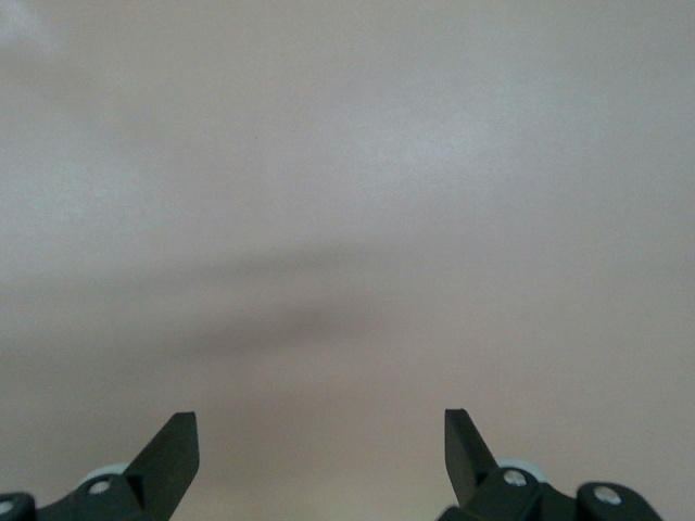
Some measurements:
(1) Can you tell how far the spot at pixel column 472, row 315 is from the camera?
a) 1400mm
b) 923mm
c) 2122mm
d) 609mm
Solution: d
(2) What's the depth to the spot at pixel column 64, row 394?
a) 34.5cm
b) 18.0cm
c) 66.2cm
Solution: c
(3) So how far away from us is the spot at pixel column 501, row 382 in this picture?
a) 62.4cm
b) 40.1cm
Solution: a
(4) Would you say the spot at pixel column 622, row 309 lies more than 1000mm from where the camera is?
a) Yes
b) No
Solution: b
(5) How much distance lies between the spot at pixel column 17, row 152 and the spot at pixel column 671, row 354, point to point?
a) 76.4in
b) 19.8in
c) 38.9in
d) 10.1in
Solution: c
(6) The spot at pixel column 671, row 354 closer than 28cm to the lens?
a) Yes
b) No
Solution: b
